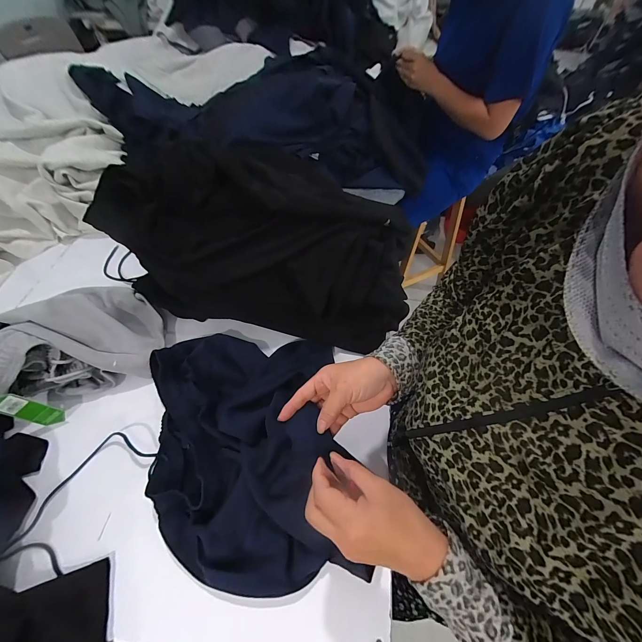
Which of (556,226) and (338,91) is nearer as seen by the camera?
(556,226)

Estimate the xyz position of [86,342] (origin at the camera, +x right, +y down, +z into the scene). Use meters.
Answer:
(-0.412, 0.038, 0.493)

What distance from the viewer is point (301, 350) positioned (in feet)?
1.77

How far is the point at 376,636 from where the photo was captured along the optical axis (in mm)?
343

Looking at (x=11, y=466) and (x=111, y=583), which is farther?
(x=11, y=466)

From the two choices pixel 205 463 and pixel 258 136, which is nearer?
pixel 205 463

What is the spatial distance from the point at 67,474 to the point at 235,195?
50.9 centimetres

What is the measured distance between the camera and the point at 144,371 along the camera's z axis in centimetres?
51.0

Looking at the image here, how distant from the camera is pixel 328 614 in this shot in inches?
13.92

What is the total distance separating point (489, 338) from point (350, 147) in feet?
2.31

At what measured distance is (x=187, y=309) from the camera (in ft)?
1.81

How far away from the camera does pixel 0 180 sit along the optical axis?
2.202ft

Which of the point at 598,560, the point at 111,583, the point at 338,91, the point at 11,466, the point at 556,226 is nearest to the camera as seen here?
the point at 598,560

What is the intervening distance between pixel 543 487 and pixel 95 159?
98.1 centimetres

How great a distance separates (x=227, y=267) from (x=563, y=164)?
43.3cm

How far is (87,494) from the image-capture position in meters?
0.42

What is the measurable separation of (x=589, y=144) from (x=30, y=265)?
1005 millimetres

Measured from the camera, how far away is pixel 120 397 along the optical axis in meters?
0.50

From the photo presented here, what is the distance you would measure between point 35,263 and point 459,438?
0.95 meters

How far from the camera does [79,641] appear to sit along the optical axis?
0.34 metres

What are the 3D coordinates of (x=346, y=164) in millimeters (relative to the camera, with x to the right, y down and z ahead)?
(67, -420, 751)

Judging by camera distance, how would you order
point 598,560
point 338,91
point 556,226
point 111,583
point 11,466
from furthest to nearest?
1. point 338,91
2. point 11,466
3. point 111,583
4. point 556,226
5. point 598,560

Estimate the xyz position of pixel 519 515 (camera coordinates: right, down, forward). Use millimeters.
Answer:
(150, 147, 212)
